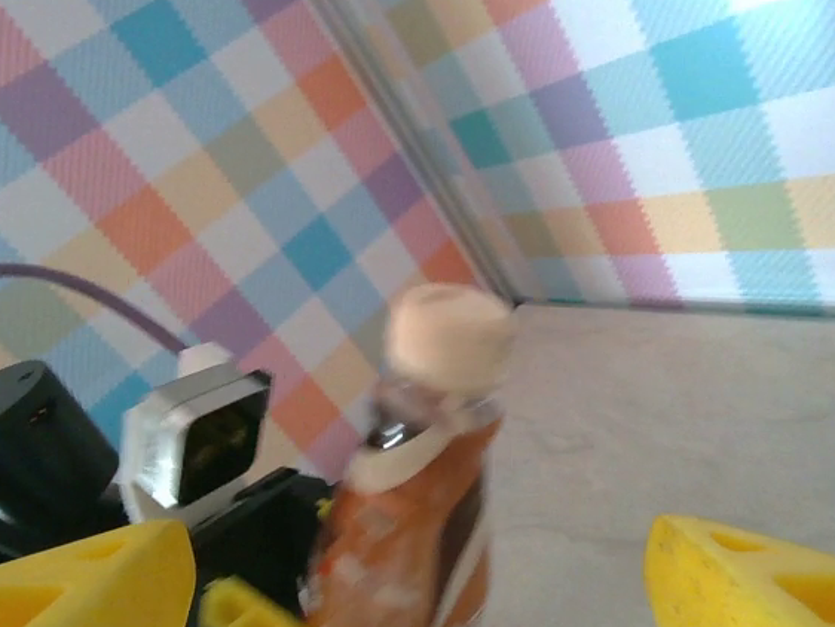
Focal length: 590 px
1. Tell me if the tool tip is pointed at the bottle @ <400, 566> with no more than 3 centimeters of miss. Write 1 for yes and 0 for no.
0
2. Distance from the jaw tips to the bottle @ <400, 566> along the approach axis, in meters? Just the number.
0.050
